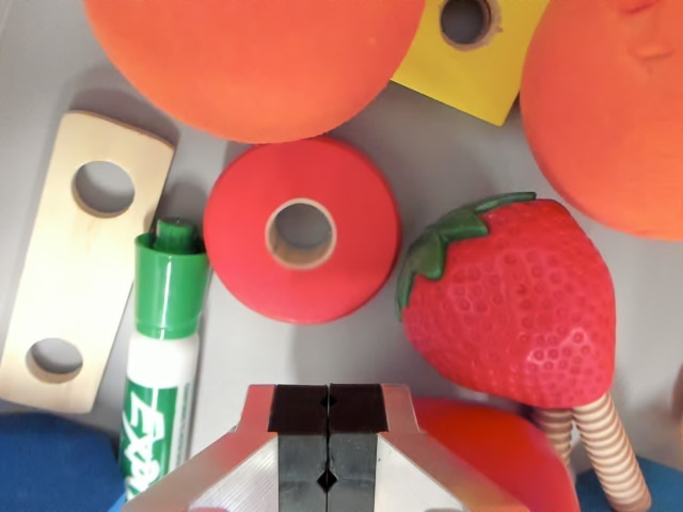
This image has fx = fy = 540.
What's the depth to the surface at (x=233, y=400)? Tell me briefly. Approximately 15.4 cm.
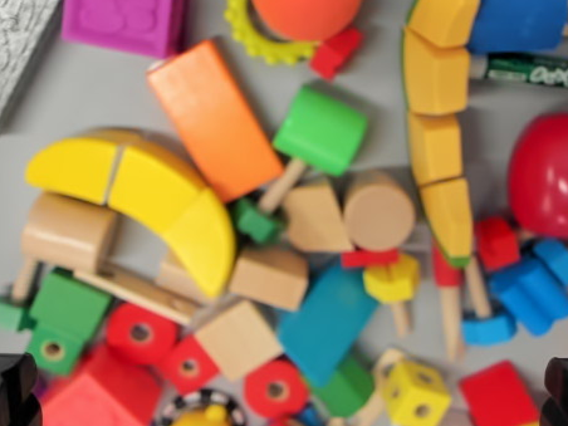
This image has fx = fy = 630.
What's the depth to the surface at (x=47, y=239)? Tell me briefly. Approximately 39.0 cm.
